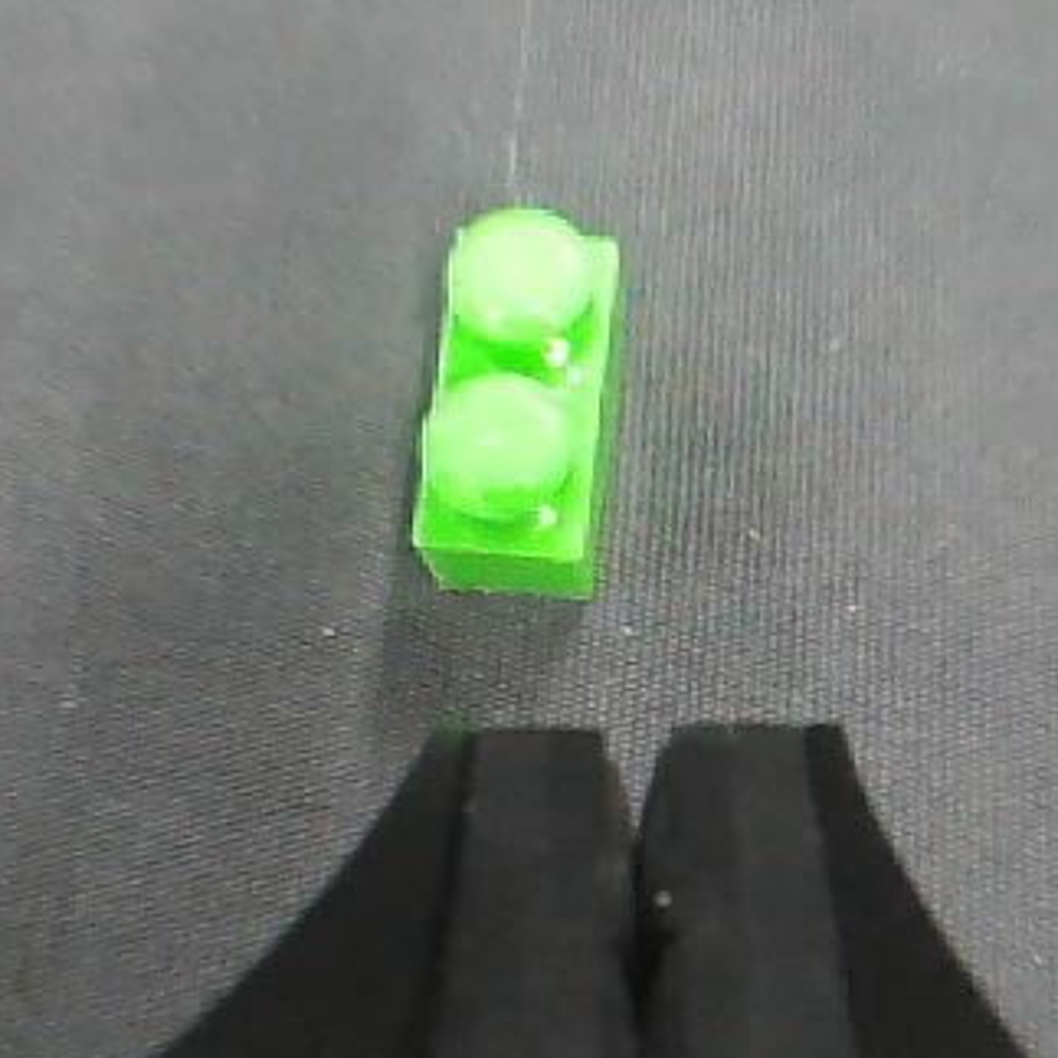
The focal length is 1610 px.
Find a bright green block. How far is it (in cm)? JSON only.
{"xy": [519, 430], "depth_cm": 27.7}
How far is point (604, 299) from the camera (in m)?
0.309
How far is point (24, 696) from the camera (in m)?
0.320
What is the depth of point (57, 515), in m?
0.331
